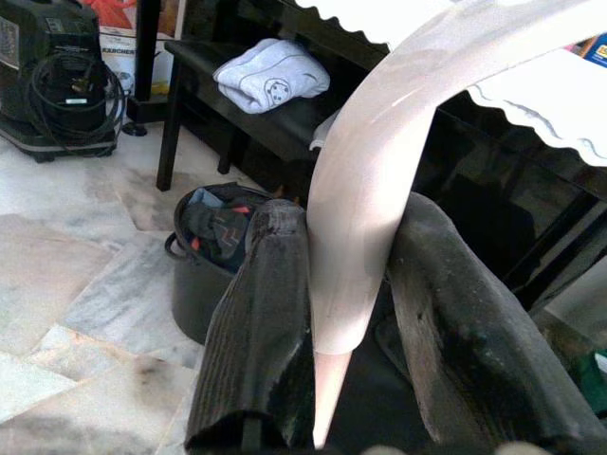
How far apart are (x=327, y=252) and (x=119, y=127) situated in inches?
51.11

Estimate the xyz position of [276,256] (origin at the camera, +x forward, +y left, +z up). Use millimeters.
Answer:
(68, 6, -6)

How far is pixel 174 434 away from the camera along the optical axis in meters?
0.676

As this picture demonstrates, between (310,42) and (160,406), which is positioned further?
(310,42)

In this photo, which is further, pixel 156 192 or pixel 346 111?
pixel 156 192

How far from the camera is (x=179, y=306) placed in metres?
0.797

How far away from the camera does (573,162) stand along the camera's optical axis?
0.592 meters

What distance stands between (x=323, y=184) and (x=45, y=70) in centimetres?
113.4

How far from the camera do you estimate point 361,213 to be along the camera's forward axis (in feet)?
0.255

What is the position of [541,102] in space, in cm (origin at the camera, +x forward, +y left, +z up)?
(58.9, -35.8, 18.1)

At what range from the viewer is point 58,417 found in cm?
64.1

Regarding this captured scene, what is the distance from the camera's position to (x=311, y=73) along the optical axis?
2.745 ft

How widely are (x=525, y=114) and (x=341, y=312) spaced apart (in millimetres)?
634

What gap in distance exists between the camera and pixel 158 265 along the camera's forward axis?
36.89 inches

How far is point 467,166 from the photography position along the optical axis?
85.0 centimetres

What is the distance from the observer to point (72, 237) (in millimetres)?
914

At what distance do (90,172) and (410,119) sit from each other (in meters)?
1.241

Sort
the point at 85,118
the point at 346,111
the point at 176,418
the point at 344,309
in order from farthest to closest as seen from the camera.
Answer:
the point at 85,118 → the point at 176,418 → the point at 344,309 → the point at 346,111

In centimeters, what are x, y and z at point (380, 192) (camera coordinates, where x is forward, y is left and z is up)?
(7.5, -1.4, 0.5)

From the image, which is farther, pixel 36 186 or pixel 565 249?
pixel 36 186

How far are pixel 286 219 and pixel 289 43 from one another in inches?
34.25

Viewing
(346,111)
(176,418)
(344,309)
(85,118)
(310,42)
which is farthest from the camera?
(85,118)

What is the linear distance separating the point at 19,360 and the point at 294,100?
729 millimetres
